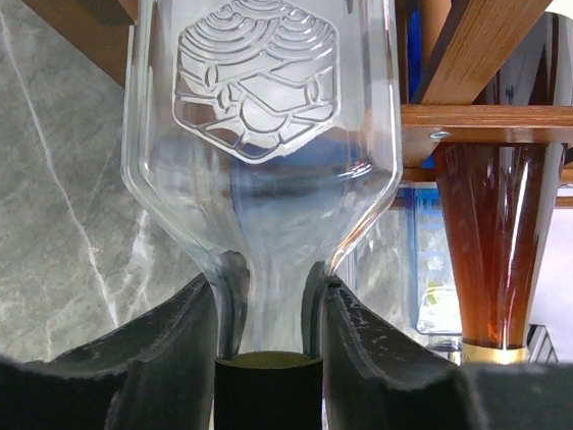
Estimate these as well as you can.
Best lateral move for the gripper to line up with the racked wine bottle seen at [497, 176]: right.
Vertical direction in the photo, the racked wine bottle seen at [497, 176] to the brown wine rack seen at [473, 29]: up.
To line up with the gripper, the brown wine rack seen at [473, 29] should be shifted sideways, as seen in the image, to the left.
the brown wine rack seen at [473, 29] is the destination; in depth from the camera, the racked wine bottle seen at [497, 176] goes closer
